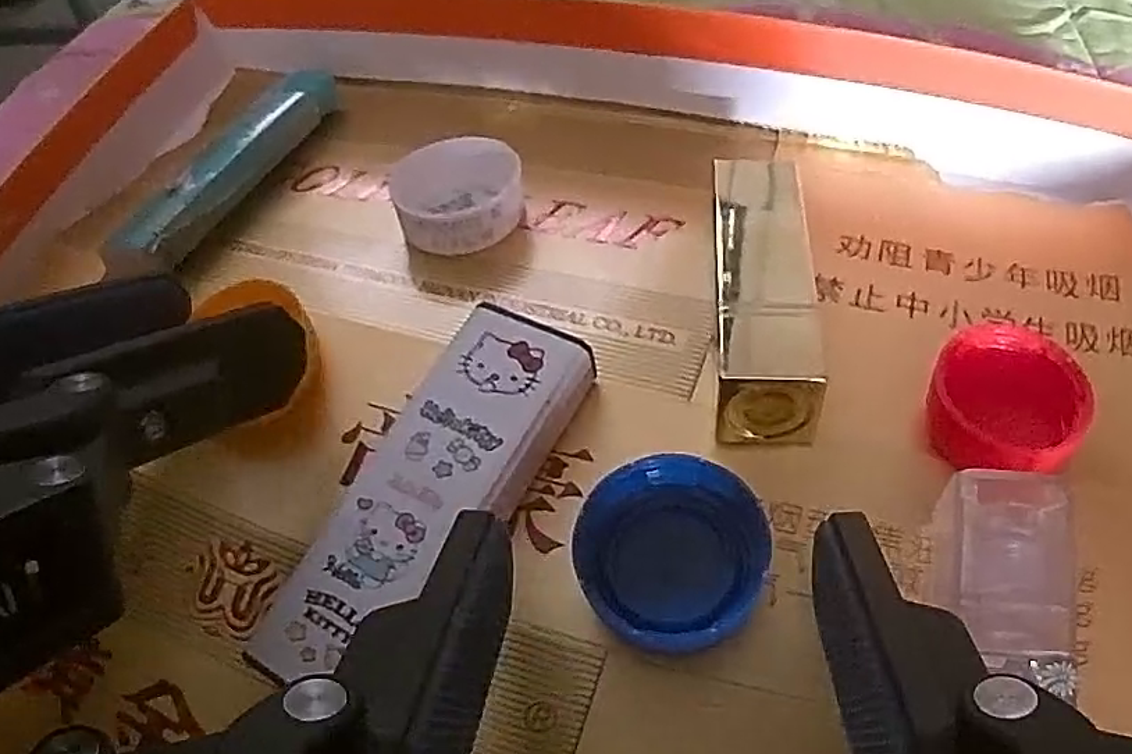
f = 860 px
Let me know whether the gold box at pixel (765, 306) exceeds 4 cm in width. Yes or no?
no
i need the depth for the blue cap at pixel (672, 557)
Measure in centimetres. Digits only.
12.9
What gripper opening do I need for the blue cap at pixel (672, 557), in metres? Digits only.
0.030
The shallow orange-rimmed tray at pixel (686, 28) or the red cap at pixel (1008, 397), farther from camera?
shallow orange-rimmed tray
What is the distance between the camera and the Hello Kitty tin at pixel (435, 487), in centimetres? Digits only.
13.5
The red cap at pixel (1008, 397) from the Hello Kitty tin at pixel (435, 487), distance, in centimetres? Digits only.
10.2
